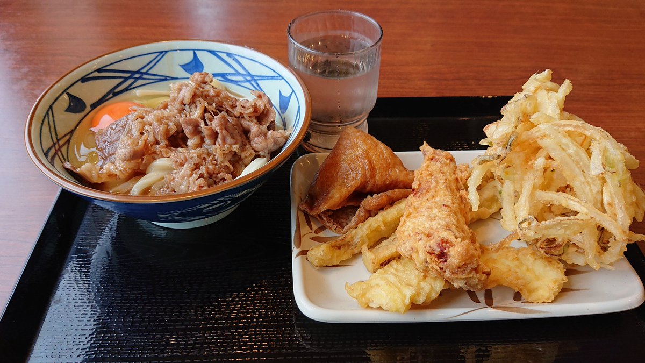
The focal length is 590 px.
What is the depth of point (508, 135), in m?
0.35
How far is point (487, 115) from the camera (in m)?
0.49
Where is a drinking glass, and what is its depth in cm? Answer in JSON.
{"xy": [336, 71], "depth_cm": 42.5}
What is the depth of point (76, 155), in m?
0.38
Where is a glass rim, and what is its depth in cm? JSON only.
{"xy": [335, 12], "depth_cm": 45.5}
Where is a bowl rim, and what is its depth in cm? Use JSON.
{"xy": [164, 198], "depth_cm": 31.4}
